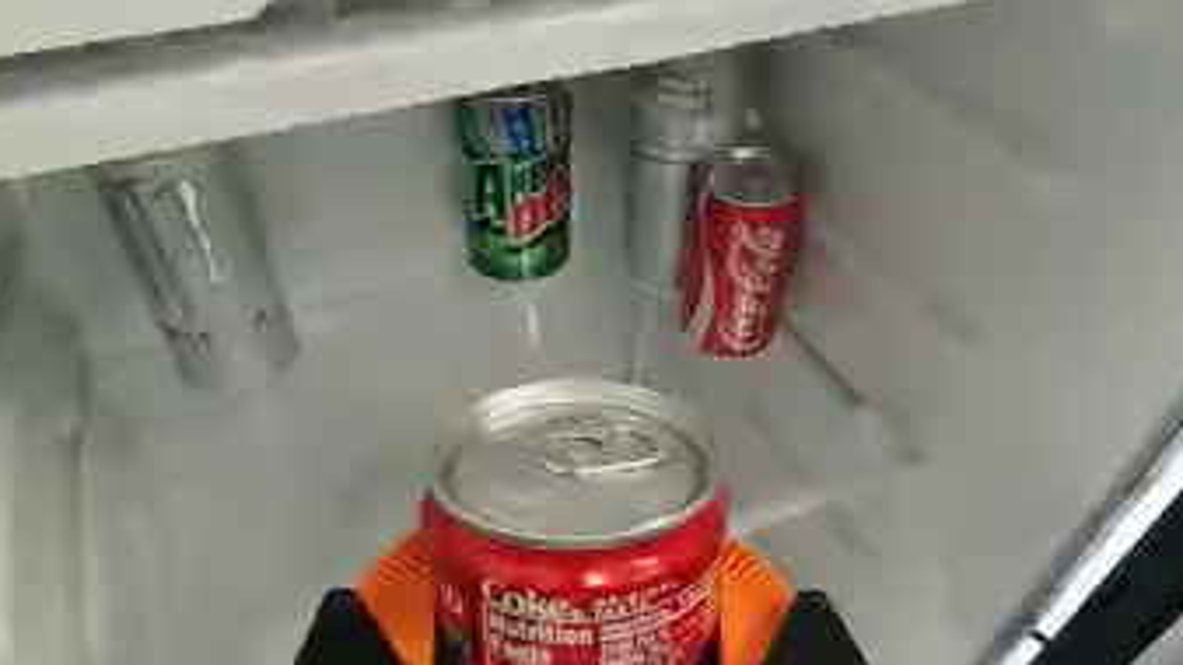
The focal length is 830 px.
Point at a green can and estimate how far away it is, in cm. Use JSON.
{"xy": [516, 183], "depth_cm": 46.5}
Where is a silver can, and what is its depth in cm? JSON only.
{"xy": [677, 152], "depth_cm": 43.3}
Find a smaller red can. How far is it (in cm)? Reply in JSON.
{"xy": [743, 257], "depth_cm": 43.2}
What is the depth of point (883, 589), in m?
0.485
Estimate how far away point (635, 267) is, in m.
0.502
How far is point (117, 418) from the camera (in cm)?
48.7
